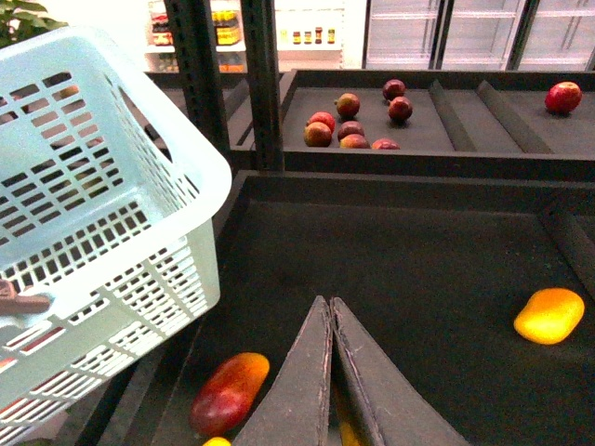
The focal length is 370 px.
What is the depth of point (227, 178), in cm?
23.0
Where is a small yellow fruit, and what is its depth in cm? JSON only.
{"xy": [554, 310], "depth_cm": 54.4}
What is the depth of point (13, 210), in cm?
39.9
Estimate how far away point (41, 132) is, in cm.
37.1
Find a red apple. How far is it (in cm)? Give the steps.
Position in the image: (564, 97)
Edge pixels: (563, 82), (563, 113)
Size in pixels = 113 - 82 = 31 px
Physical size ≈ 10.0 cm
Distance from the camera = focal length · physical size / size in pixels = 370 · 10.0 / 31 = 119.4 cm
